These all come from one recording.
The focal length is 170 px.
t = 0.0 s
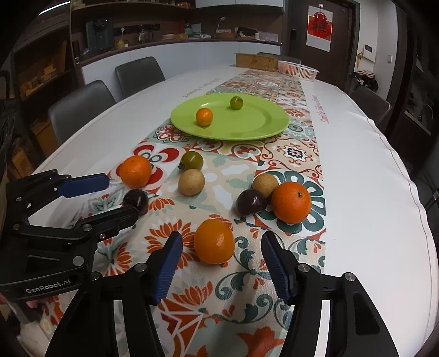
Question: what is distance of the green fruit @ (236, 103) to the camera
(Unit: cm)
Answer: 31.2 centimetres

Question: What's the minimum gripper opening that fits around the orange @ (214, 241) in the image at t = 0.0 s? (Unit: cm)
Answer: 3.2 centimetres

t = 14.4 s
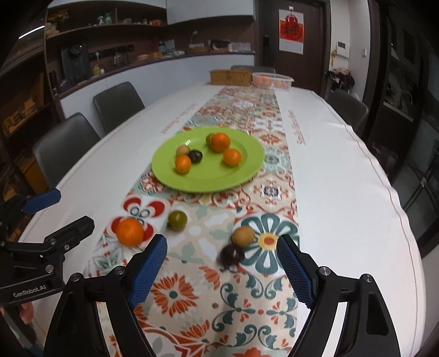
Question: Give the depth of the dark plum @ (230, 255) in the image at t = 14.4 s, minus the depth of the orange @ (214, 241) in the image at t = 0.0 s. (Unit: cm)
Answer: 5.6 centimetres

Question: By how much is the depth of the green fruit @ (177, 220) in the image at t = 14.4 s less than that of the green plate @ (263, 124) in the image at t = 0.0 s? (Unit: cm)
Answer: 7.1 centimetres

